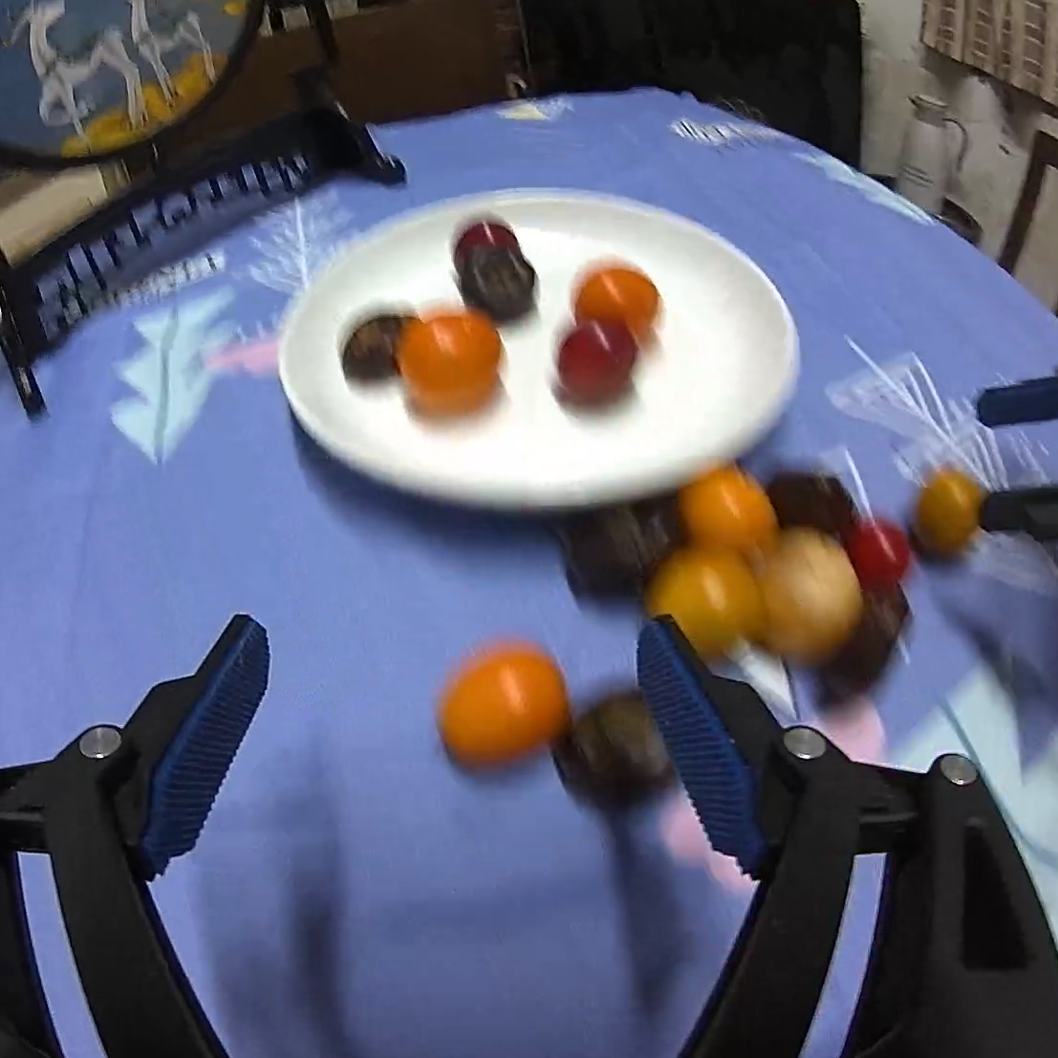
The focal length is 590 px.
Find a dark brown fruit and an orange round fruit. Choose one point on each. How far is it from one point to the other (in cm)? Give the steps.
Dark brown fruit: pixel (372, 343), depth ≈ 27.9 cm
Orange round fruit: pixel (505, 705), depth ≈ 15.8 cm
Gap in the image plane ≈ 14.0 cm
Depth gap = 27.9 − 15.8 = 12.1 cm
Distance = √(gap in the image plane² + depth gap²) = √(14.0² + 12.1²) = 18.5 cm
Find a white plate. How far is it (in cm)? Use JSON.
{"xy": [711, 386], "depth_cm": 26.0}
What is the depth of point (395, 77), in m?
1.02
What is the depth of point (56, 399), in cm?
36.1
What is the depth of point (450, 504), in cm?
24.5
